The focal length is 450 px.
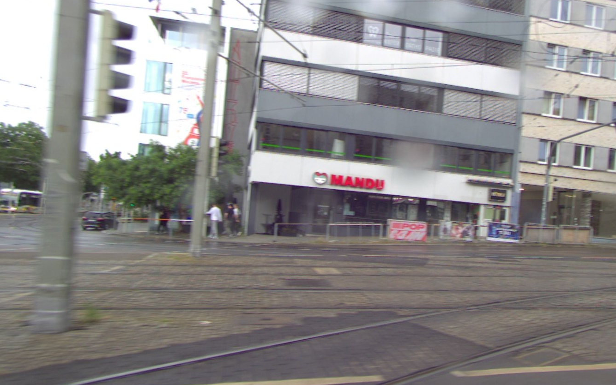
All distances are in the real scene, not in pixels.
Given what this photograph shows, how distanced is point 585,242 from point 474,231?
18.8ft

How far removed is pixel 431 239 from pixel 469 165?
6.58m

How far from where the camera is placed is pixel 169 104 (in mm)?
35776

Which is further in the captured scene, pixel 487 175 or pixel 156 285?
pixel 487 175

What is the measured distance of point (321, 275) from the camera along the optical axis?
9126 millimetres

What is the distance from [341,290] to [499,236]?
17.7m

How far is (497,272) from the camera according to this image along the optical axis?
10.6 m

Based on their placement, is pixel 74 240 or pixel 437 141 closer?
pixel 74 240

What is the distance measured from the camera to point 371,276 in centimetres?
926

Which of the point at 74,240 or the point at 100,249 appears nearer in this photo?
the point at 74,240

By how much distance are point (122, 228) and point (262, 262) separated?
841 inches

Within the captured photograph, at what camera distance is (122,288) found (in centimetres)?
731

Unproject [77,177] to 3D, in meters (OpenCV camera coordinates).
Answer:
(-2.50, -0.15, 5.05)

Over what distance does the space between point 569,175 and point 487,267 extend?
19.7 m

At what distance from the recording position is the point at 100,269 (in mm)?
9355

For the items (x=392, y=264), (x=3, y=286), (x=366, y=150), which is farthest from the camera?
(x=366, y=150)

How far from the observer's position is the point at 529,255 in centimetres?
1461

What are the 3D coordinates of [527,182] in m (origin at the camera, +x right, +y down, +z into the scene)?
(13.70, -0.58, 27.91)

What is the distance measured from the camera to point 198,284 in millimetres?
7965

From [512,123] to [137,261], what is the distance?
23.1 metres

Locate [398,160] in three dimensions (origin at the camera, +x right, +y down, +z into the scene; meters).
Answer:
(5.07, -1.70, 25.23)

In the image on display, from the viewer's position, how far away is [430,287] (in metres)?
8.07

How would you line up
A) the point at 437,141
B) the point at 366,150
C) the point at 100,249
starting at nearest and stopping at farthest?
the point at 100,249
the point at 437,141
the point at 366,150
